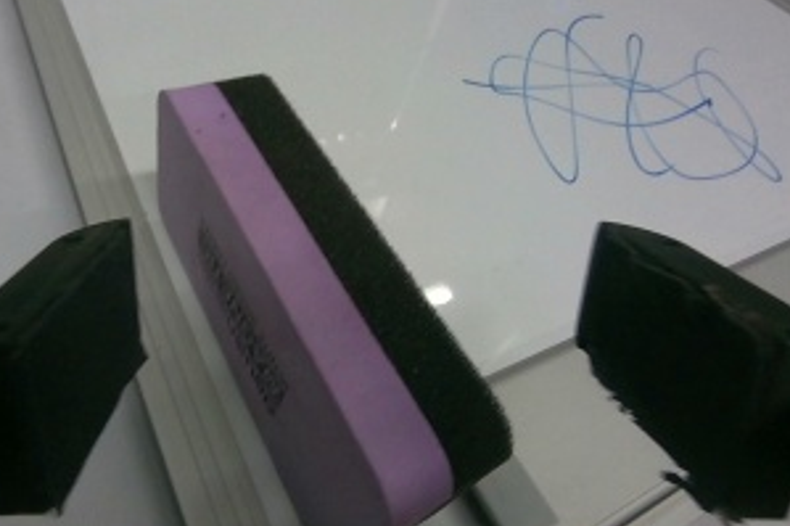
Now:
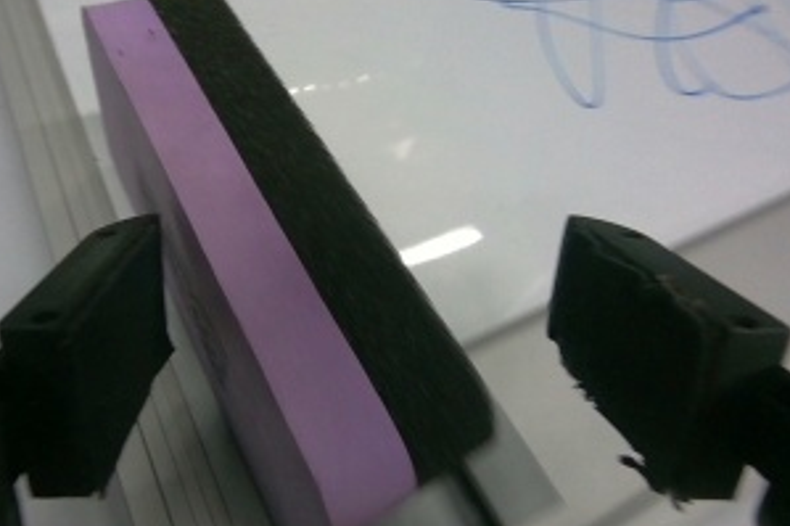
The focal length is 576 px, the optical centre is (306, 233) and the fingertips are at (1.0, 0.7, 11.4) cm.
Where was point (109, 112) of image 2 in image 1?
[169, 176]
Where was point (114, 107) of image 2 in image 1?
[182, 173]
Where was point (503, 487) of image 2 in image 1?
[509, 508]
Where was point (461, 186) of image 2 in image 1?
[458, 249]
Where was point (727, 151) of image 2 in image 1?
[688, 224]
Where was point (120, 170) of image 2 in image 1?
[169, 224]
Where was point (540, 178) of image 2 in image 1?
[528, 243]
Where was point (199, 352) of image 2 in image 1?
[243, 385]
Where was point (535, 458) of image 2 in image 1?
[533, 482]
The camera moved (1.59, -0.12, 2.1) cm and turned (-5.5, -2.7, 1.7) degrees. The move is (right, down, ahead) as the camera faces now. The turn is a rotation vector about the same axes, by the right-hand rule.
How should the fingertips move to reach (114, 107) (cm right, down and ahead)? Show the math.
In image 1: (182, 173)
Lens distortion: small
Corrected for the turn = (182, 173) rotated by (5.5, 2.7, -1.7) degrees = (206, 121)
Disparity in x = 206 - 114 = 92 px
Pixels from centre = 206 - 306 = -100 px
Depth = (focal length * move right - pixels from centre * move ahead) / disparity = (576 * 1.59 - (-100) * 2.1) / 92 = (915.84 - (-210)) / 92 = 1125.84 / 92 = 12.2 cm
Right of the camera = (x - centre x) * depth / focal length = (114 - 306) * 12.2 / 576 = -4.1 cm
Down from the camera = (y - centre y) * depth / focal length = (107 - 233) * 12.2 / 576 = -2.7 cm
From the fingertips = (right, down, depth) - fingertips = (-4.1, -2.7, 12.2) - (1.0, 0.7, 11.4) = (-5.1, -3.4, 0.8) cm
Would the fingertips close on that exact spot? no
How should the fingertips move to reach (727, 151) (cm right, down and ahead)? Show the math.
In image 1: (688, 224)
Lens distortion: small
Corrected for the turn = (688, 224) rotated by (5.5, 2.7, -1.7) degrees = (730, 155)
Disparity in y = 155 - 151 = 4 px, too small to triangulate
Depth ~ 19.1 cm
Right of the camera = (x - centre x) * depth / focal length = (727 - 306) * 19.1 / 576 = 14.0 cm
Down from the camera = (y - centre y) * depth / focal length = (151 - 233) * 19.1 / 576 = -2.7 cm
From the fingertips = (right, down, depth) - fingertips = (14.0, -2.7, 19.1) - (1.0, 0.7, 11.4) = (13.0, -3.4, 7.7) cm
Would the fingertips close on that exact spot? no
